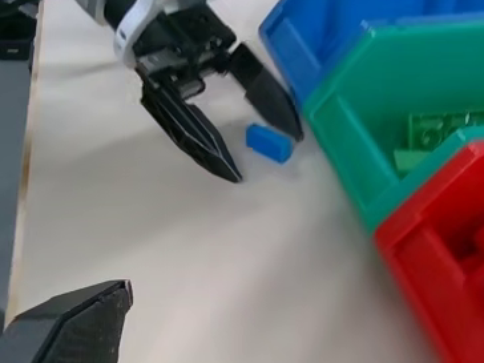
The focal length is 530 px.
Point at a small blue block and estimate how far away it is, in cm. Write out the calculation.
Location: (266, 141)
Edge pixels: (246, 131), (291, 153)
Span in the image = √((291 - 246)² + (153 - 131)²) = 50 px
Actual span ≈ 3.4 cm
Depth = focal length × actual span / span in the image = 530 × 3.4 / 50 = 36.0 cm
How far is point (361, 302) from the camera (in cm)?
26.6
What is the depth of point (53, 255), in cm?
28.0
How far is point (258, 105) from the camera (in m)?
0.35
